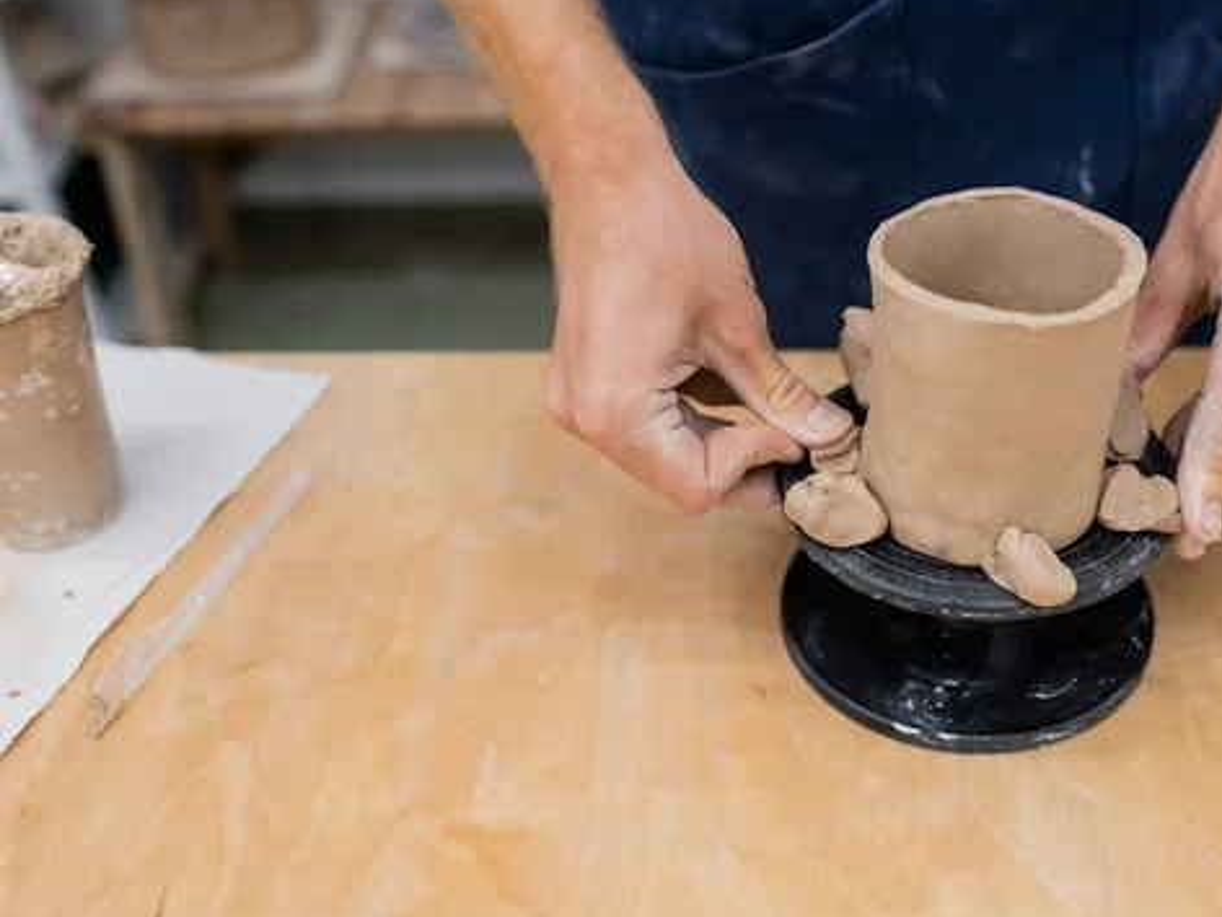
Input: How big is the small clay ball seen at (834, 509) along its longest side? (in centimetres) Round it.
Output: 4
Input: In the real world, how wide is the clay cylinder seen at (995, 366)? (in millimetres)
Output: 90
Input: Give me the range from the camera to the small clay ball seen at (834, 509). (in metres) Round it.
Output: 0.86
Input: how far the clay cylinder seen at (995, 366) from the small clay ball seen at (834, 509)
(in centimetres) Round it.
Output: 9
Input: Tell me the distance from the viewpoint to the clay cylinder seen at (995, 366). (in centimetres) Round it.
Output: 81
